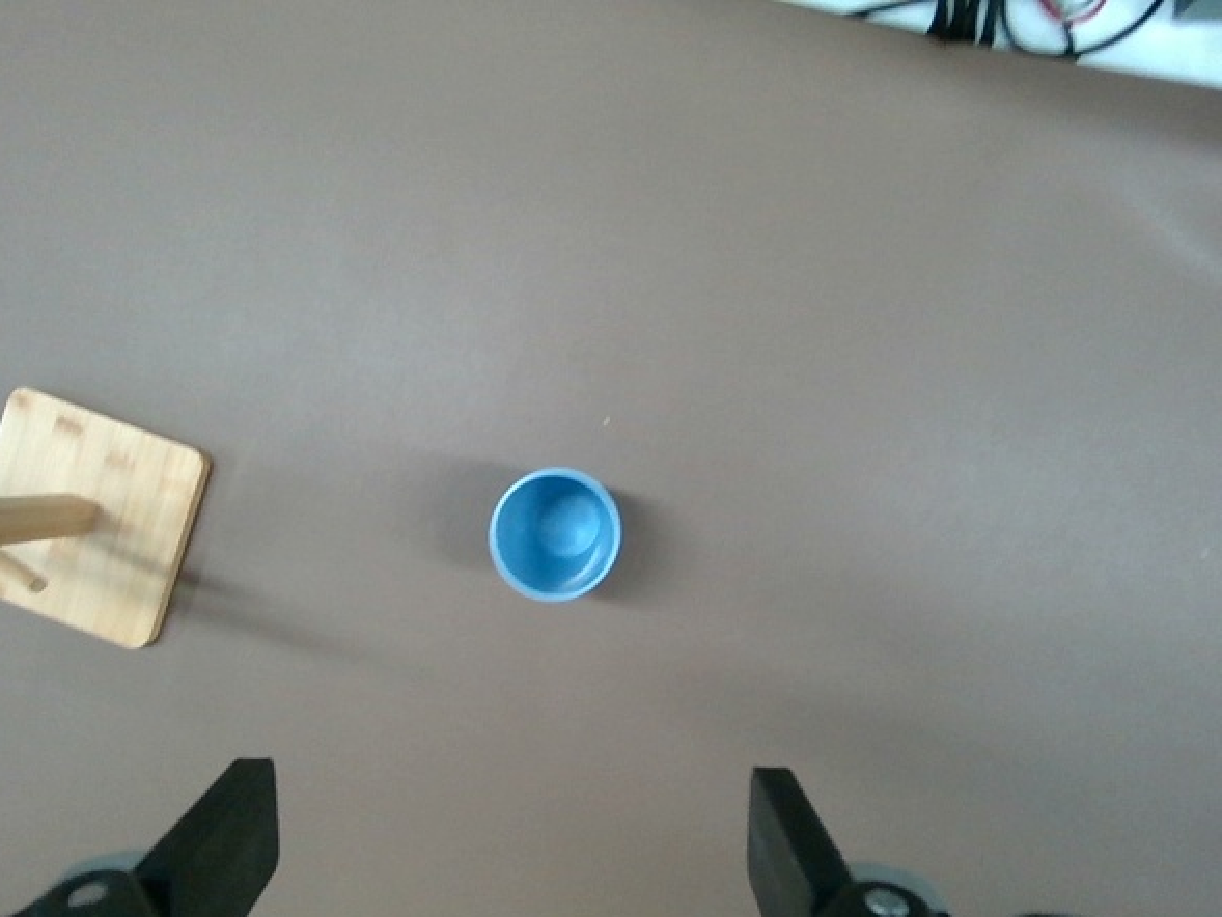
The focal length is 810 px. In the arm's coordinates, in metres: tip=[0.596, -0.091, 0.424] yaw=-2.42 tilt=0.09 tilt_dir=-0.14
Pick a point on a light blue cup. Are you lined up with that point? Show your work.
Light blue cup: pixel (554, 528)
Going straight down, the gripper lands at: (581, 596)
Gap right in the image: about -0.023 m
Gap up in the image: about 0.039 m
Image right, in the arm's axes = (cos(yaw), sin(yaw)) = (cos(-2.42), sin(-2.42)) = (-0.751, -0.661)
Image up, in the arm's axes = (-sin(yaw), cos(yaw)) = (0.661, -0.751)
Move = gap right * image right + gap up * image up = -0.023 * (-0.751, -0.661) + 0.039 * (0.661, -0.751) = (0.043, -0.014) m
New position = tip + move = (0.596, -0.091) + (0.043, -0.014) = (0.639, -0.105) m
Length of the move = sqrt(0.043^2 + (-0.014)^2) = 0.045 m
Lined up (within 0.02 m)? 0.045 >= 0.02, so no
